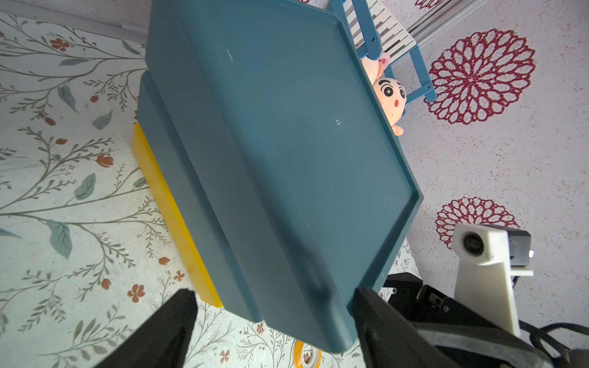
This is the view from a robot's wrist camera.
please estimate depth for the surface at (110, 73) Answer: Approximately 275 mm.
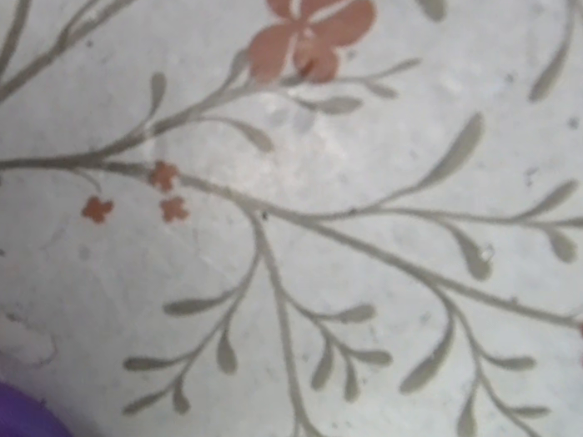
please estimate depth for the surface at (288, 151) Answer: Approximately 79 mm.
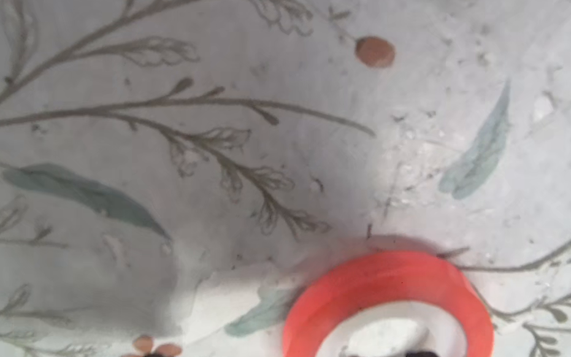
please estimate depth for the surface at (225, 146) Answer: Approximately 85 mm.
